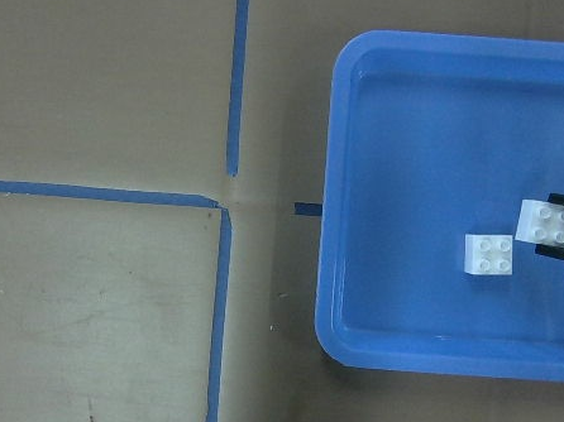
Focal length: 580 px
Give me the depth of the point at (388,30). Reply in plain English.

Estimated at 46.5 cm.

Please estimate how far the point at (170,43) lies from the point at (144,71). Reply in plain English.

About 3.1 cm.

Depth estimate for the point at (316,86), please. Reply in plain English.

Looks like 49.5 cm.

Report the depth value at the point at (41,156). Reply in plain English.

I'd estimate 49.0 cm.

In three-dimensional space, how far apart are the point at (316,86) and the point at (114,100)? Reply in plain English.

Around 17.1 cm.

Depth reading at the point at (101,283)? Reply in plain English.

Depth: 49.3 cm.

